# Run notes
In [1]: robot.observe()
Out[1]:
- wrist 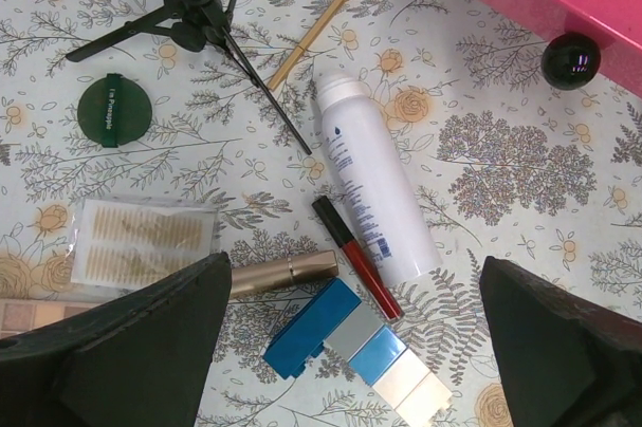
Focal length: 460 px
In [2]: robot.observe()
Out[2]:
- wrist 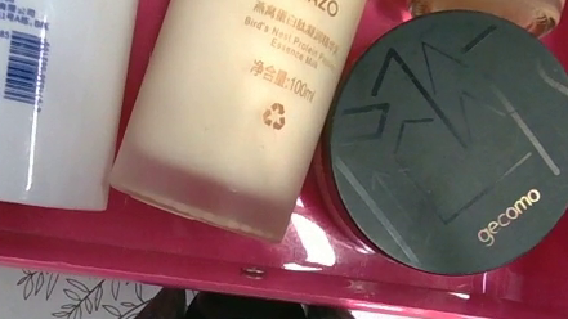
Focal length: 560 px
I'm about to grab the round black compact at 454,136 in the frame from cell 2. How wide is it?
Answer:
Measured across, the round black compact at 454,136 in the frame from cell 2 comes to 6.2 centimeters.
